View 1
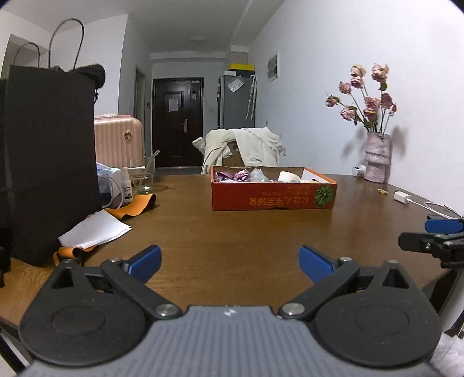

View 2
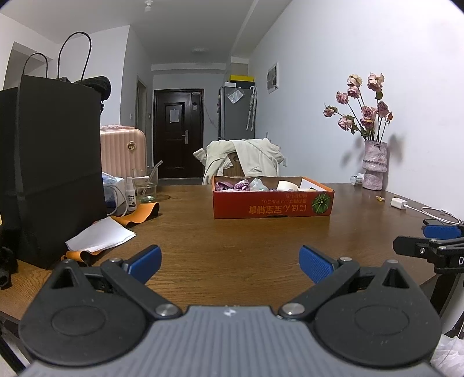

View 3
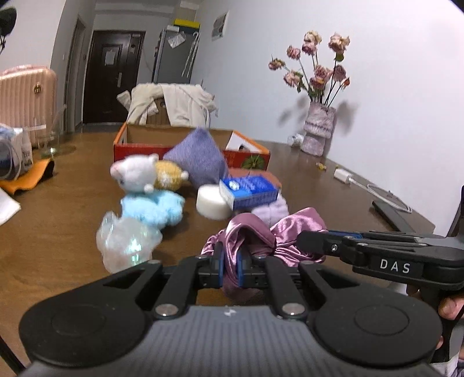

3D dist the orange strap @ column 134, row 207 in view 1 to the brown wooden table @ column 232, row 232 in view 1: 0.25 meters
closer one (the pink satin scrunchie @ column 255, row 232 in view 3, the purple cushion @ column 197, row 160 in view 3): The pink satin scrunchie
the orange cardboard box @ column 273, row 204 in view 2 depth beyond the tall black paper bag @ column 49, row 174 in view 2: 0.26 meters
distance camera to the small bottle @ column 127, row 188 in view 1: 0.54 meters
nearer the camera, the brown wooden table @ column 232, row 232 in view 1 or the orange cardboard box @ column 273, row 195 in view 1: The brown wooden table
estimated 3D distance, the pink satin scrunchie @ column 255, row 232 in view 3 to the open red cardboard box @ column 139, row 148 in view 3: 0.29 meters
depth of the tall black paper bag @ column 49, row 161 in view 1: 0.27 meters
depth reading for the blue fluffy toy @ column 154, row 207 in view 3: 0.25 meters
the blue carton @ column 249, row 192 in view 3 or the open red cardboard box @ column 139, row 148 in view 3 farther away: The open red cardboard box
